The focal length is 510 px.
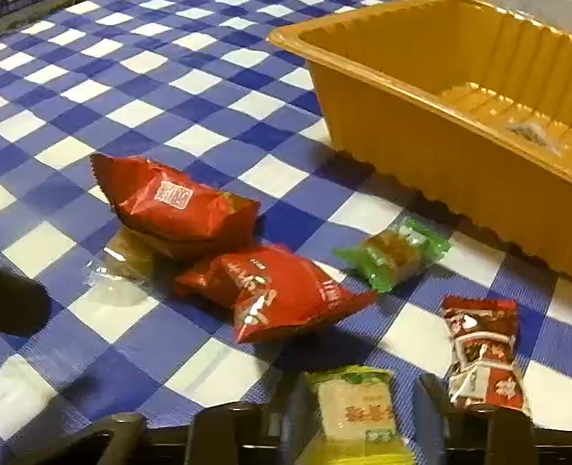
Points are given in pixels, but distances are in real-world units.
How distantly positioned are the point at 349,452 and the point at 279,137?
0.195 meters

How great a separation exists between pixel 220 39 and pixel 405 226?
26.6 cm

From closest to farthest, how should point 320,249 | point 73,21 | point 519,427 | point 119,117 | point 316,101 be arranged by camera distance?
point 519,427
point 320,249
point 119,117
point 316,101
point 73,21

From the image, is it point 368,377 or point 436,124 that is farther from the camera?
point 436,124

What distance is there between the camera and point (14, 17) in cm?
76.8

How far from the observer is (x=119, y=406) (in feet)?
0.536

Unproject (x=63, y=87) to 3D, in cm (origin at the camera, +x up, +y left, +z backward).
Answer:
(10.3, 16.0, -33.8)

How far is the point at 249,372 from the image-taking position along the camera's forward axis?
176mm

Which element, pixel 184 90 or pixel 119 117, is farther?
pixel 184 90

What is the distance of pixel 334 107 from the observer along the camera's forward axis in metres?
0.261

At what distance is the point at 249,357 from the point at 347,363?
0.035 m

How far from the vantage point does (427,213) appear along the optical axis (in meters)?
0.245

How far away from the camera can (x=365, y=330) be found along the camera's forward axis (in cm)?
19.1

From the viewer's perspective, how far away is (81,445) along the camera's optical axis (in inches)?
3.10

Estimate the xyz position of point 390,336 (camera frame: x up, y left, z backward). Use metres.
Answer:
(-0.039, -0.039, -0.188)

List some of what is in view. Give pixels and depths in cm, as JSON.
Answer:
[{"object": "yellow-wrapped snack", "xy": [354, 422], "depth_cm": 14.9}]

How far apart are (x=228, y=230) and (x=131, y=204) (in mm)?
38

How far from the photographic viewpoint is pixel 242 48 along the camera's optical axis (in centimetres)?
39.4
